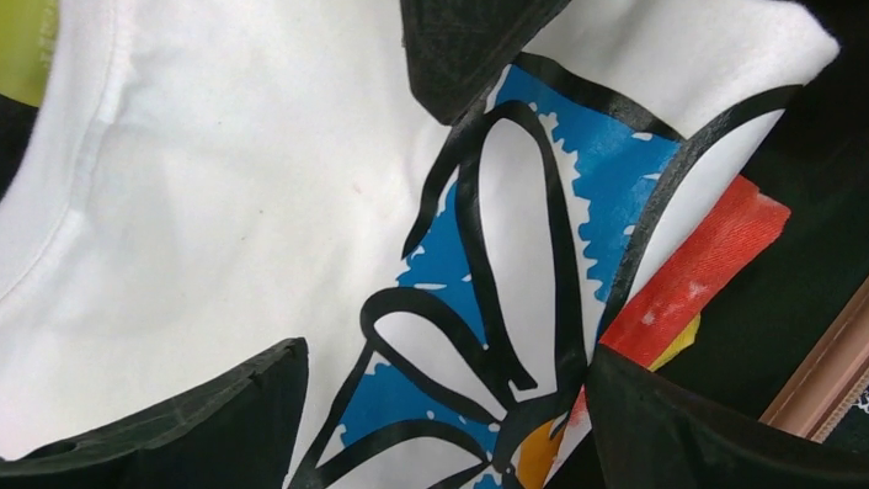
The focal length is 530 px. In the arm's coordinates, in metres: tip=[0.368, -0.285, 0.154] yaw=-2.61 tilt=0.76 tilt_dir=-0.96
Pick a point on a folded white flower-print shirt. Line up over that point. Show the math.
Folded white flower-print shirt: pixel (223, 198)
Spot straight below the gripper: (453, 327)
Error right in the picture ≈ -0.081 m
Error up in the picture ≈ 0.045 m
Picture right, in the arm's axes = (cos(yaw), sin(yaw)) = (cos(-2.61), sin(-2.61)) = (-0.862, -0.507)
Picture up, in the arm's axes = (-sin(yaw), cos(yaw)) = (0.507, -0.862)
Move = error right × picture right + error up × picture up = -0.081 × (-0.862, -0.507) + 0.045 × (0.507, -0.862) = (0.093, 0.002) m
New position = tip + move = (0.368, -0.285) + (0.093, 0.002) = (0.461, -0.283) m
Distance to move = √(0.093² + 0.002²) = 0.093 m
Lined up before moving (within 0.02 m)? 0.093 ≥ 0.02, so no
